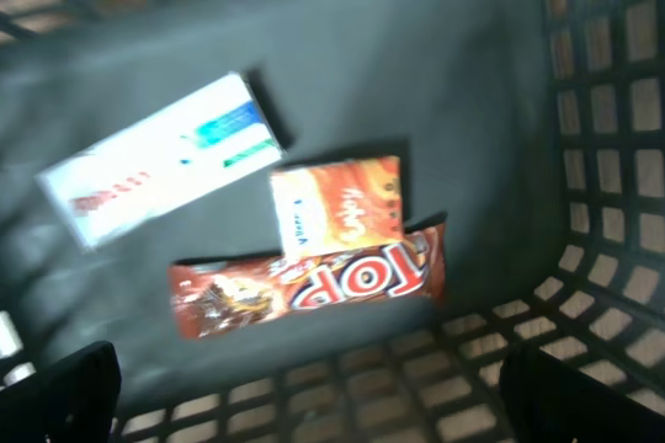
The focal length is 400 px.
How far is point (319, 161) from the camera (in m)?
0.250
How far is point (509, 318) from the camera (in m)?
0.256
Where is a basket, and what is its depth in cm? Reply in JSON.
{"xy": [527, 96], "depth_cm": 25.2}
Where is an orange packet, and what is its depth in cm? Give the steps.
Position in the image: (338, 203)
Opposite edges: (277, 215), (401, 200)
Apparent size = √((401 - 277)² + (215 - 200)²) = 125 px
True size ≈ 7.5 cm
Distance from the camera = focal length · true size / apparent size = 400 · 7.5 / 125 = 24.0 cm
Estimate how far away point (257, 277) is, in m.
0.249
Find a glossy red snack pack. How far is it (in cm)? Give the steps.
Position in the image: (232, 294)
Opposite edges: (171, 303), (444, 261)
Apparent size = √((444 - 171)² + (303 - 261)²) = 276 px
True size ≈ 18.0 cm
Distance from the camera = focal length · true size / apparent size = 400 · 18.0 / 276 = 26.1 cm
